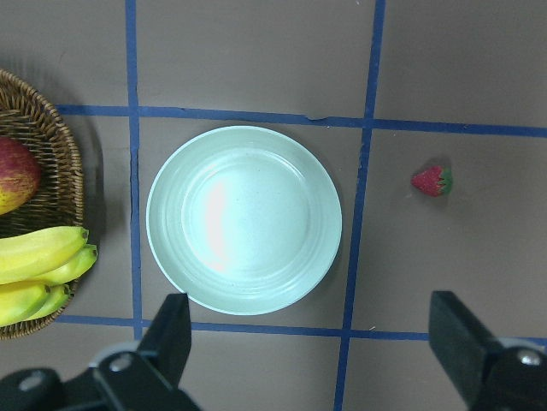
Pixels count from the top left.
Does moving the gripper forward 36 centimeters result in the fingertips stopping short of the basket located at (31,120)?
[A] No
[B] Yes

A

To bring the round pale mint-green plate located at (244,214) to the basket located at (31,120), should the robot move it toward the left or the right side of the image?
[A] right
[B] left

B

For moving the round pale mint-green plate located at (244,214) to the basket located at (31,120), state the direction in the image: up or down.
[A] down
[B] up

B

